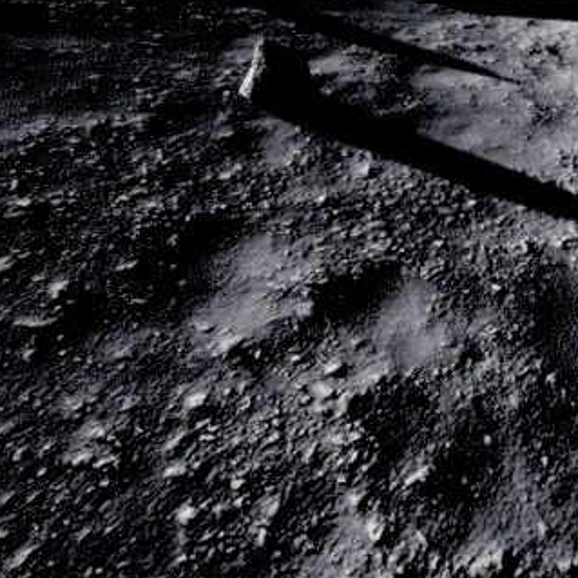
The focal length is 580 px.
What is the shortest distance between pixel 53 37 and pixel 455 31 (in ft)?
16.9

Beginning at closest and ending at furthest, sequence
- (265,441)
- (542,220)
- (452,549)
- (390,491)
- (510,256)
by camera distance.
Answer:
(452,549), (390,491), (265,441), (510,256), (542,220)

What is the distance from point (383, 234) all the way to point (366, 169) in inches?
34.5

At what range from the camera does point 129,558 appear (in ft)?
7.19

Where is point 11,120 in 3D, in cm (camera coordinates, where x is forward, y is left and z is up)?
(454, 207, 129)

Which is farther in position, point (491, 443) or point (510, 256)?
point (510, 256)

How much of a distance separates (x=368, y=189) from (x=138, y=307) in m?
1.94

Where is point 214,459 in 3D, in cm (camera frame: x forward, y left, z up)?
(251, 30, -71)

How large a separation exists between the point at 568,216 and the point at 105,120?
12.0ft

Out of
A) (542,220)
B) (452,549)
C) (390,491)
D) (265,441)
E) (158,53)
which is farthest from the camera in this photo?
(158,53)

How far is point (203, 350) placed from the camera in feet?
9.74

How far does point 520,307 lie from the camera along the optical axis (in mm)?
3292

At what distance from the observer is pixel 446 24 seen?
8.10 m

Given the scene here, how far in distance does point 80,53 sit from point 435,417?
4893mm

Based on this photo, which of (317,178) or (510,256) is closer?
(510,256)

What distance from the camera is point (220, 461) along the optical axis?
2.50 m

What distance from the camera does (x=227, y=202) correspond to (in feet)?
13.2

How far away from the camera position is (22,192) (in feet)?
12.6

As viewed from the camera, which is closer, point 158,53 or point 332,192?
point 332,192

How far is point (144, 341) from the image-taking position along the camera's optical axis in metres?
2.99

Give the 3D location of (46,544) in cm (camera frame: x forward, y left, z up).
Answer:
(221, 86, -91)

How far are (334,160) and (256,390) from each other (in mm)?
2369

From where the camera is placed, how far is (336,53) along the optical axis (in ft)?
21.7
